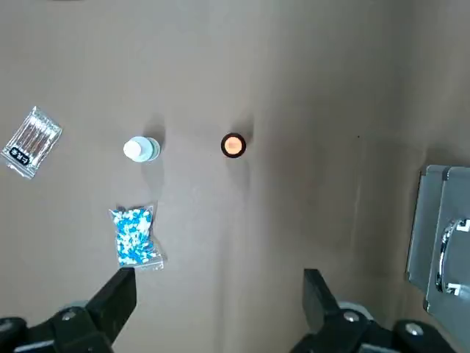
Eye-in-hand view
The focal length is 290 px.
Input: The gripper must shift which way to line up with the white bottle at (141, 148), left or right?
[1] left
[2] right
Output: [1] left
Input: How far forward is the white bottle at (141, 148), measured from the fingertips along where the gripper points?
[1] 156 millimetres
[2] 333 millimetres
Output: [2] 333 millimetres
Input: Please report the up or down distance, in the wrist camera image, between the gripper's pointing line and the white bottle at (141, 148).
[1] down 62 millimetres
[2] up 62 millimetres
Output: [2] up 62 millimetres
